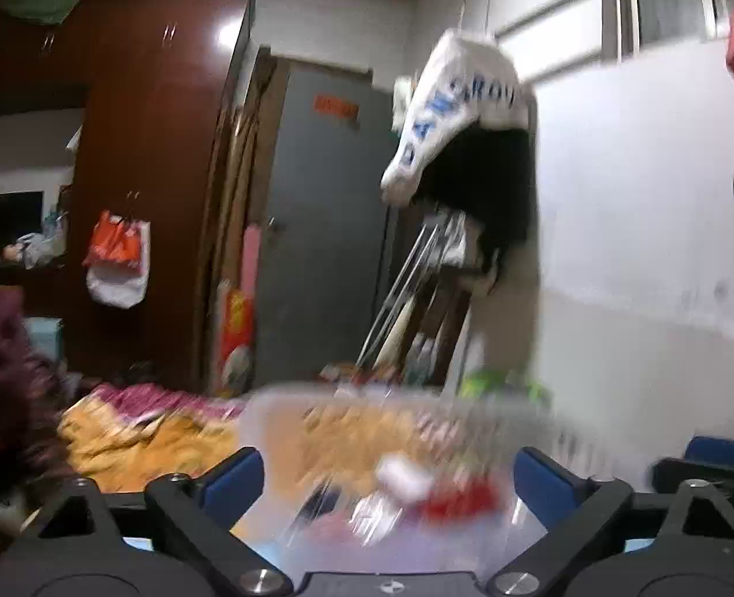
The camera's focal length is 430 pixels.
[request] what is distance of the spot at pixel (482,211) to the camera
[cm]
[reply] 122.0 centimetres
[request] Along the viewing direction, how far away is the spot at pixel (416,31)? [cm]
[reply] 253.3 centimetres
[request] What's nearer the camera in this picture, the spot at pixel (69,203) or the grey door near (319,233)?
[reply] the spot at pixel (69,203)
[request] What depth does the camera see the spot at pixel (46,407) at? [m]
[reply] 0.676 metres
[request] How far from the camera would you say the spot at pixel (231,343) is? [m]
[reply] 2.353 metres
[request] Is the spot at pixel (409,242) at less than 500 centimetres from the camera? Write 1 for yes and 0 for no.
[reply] 1
